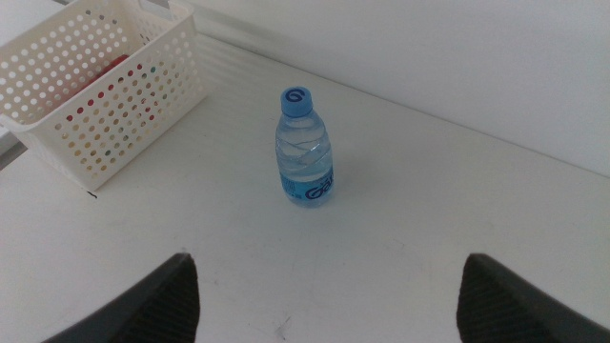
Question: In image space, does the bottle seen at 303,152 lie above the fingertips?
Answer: Yep.

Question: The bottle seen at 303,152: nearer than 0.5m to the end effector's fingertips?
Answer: Yep.

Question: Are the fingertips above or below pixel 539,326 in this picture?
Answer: Above.

